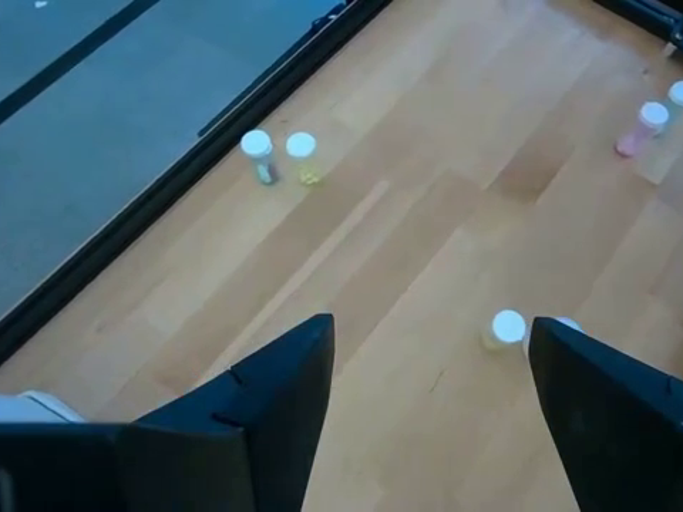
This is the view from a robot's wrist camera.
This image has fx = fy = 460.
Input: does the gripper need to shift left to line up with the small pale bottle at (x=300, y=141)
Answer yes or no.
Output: yes
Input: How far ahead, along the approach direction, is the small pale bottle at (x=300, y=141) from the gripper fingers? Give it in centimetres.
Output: That'd be 34.4 cm.
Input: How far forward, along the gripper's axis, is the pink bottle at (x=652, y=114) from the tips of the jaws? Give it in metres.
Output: Something like 0.376 m.
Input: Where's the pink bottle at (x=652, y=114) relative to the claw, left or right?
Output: Pretty sure it's right.
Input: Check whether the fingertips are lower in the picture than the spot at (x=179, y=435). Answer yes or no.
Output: No.
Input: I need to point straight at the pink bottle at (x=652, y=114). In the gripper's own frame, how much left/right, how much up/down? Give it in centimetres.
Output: It's 24.4 cm to the right and 3.7 cm up.
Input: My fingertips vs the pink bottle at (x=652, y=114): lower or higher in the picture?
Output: In the picture, the fingertips appear lower than the pink bottle at (x=652, y=114).
